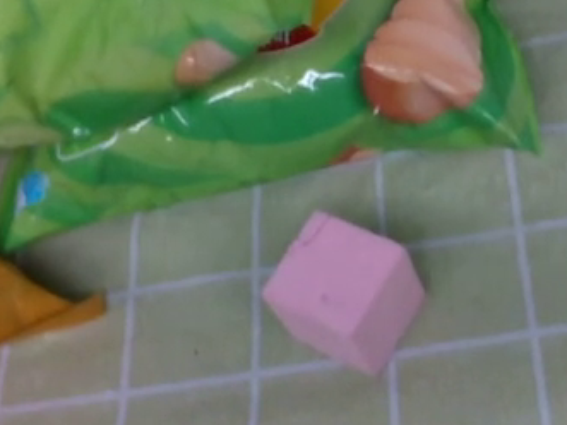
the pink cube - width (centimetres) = 5
